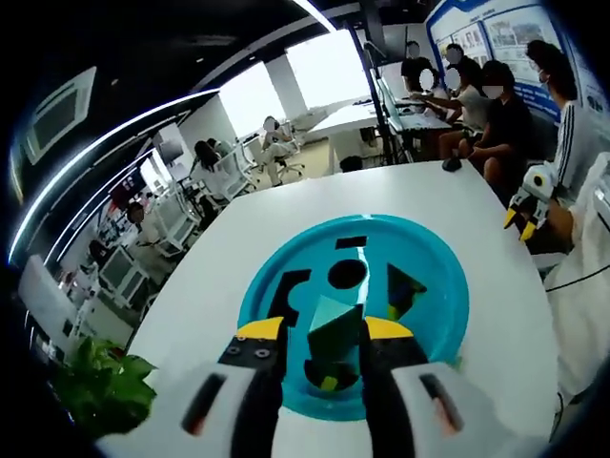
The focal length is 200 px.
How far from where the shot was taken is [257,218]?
2.513 feet

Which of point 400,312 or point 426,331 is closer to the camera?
point 426,331

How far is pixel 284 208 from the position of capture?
2.455 ft

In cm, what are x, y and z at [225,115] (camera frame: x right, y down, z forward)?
(-251.2, -310.3, 429.2)

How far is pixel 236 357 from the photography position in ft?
0.21

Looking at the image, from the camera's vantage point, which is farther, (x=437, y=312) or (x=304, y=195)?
(x=304, y=195)

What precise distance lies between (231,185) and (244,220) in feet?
5.82

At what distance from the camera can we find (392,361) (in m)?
0.06

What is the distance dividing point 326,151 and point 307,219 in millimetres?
3482

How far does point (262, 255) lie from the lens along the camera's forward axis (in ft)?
1.87

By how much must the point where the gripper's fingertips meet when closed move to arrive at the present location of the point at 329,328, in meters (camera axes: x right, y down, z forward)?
(0.009, 0.007, -0.015)

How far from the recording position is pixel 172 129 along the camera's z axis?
4311 mm

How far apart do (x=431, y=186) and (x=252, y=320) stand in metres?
0.61

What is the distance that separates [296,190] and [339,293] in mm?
722

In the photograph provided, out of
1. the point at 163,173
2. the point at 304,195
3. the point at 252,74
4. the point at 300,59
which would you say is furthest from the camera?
the point at 163,173

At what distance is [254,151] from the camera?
401.3 centimetres

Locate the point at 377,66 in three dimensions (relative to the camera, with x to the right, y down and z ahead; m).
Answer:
(0.478, -1.344, 1.163)

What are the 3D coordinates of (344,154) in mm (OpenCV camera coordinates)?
(373, -1140, 2776)

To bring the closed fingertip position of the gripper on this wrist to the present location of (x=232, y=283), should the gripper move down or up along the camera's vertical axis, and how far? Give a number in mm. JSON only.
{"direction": "down", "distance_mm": 96}

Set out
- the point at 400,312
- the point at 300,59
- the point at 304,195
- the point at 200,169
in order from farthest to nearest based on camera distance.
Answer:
the point at 300,59
the point at 200,169
the point at 304,195
the point at 400,312

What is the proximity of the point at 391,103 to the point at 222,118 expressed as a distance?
526.3cm

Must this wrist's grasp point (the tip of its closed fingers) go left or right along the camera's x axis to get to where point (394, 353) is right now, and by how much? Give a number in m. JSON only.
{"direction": "right", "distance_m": 0.035}

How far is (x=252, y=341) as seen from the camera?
0.08 m

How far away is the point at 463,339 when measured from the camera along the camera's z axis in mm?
225

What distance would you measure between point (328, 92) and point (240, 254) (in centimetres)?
452.1

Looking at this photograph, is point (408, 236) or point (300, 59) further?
point (300, 59)

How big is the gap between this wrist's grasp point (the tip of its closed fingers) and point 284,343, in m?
0.04
